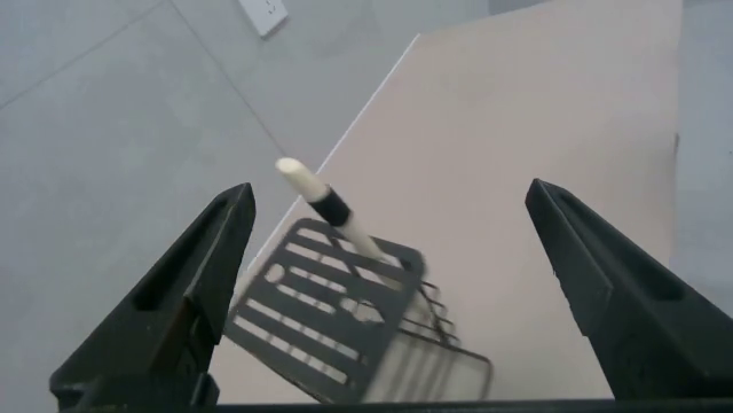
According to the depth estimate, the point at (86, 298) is 491 mm from the camera.
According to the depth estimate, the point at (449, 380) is 387 mm from the camera.
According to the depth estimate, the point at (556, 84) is 658 mm from the camera.
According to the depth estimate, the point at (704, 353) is 64 mm from the camera.
